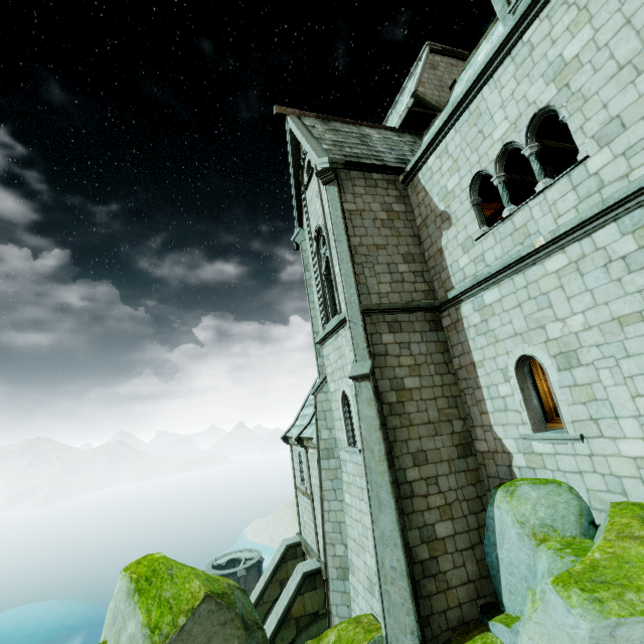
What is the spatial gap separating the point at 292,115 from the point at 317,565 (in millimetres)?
20775

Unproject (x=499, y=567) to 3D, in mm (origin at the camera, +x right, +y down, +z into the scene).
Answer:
(4234, 5841, 7676)

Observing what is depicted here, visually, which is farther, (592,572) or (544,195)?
(544,195)

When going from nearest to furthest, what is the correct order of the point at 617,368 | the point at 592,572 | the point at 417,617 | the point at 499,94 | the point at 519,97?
1. the point at 592,572
2. the point at 617,368
3. the point at 417,617
4. the point at 519,97
5. the point at 499,94

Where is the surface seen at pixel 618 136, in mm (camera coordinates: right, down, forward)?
(5547, -3475, 6027)

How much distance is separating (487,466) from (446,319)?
4.53 m

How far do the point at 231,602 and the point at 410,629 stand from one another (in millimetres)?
4544

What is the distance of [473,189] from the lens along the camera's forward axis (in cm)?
948

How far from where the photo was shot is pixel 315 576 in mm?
14945

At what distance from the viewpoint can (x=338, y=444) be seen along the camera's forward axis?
1216 centimetres

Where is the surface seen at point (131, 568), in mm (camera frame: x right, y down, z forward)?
(-3199, 4128, 5402)

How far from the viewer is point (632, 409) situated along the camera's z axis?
6.01 meters

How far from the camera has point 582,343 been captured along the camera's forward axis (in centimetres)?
678

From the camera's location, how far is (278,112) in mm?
14391

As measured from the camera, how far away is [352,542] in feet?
35.7

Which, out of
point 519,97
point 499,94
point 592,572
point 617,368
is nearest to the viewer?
point 592,572

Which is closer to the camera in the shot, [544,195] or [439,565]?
[544,195]

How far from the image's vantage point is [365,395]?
29.6 ft

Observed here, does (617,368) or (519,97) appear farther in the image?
(519,97)

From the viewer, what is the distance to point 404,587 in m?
7.44

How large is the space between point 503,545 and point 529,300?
5.87 metres

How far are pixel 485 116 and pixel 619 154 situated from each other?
12.9ft

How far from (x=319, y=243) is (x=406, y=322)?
5299 millimetres
